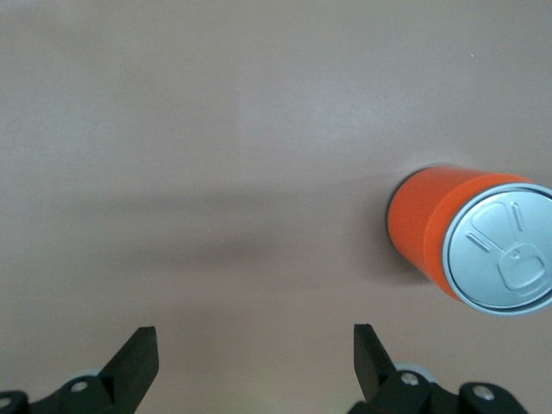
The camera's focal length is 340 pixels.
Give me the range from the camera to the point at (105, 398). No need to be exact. 102 millimetres
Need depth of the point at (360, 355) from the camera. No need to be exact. 159 millimetres
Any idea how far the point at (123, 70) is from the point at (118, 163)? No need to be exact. 161 millimetres
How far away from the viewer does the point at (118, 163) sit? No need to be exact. 600 millimetres
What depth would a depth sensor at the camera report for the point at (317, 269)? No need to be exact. 621 millimetres
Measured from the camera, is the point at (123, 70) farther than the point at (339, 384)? no
